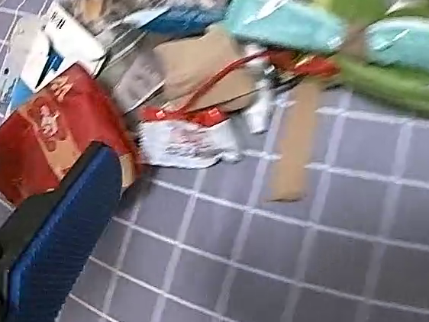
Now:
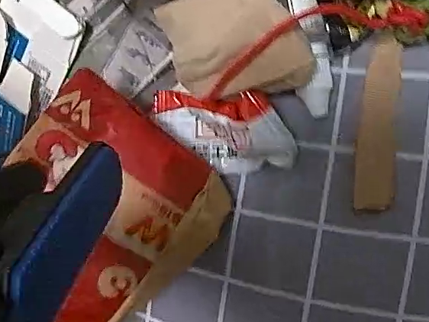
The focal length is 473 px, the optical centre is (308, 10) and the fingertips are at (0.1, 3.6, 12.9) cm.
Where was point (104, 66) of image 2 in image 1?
[116, 83]
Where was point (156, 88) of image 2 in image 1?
[150, 103]
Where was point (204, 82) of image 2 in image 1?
[180, 100]
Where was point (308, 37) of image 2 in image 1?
[253, 74]
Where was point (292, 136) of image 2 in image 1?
[238, 145]
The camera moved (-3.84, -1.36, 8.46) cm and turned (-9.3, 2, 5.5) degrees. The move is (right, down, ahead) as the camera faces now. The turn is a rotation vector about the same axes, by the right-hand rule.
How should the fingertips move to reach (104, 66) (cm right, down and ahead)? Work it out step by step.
Same point in image 1: (116, 83)
Lens distortion: too large to triangulate
Depth by eye: about 21.6 cm
Right of the camera: about -10.0 cm
Down from the camera: about 2.7 cm
Offset = (right, down, depth) - fingertips = (-10.0, 2.7, 21.6) - (0.1, 3.6, 12.9) = (-10.1, -0.9, 8.7) cm
Is that point where the fingertips would close? no
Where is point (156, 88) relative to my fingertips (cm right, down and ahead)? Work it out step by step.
Same point in image 1: (150, 103)
Lens distortion: too large to triangulate
Depth by eye: about 21.8 cm
Right of the camera: about -7.3 cm
Down from the camera: about 3.7 cm
Offset = (right, down, depth) - fingertips = (-7.3, 3.7, 21.8) - (0.1, 3.6, 12.9) = (-7.4, 0.1, 8.9) cm
Is that point where the fingertips would close? no
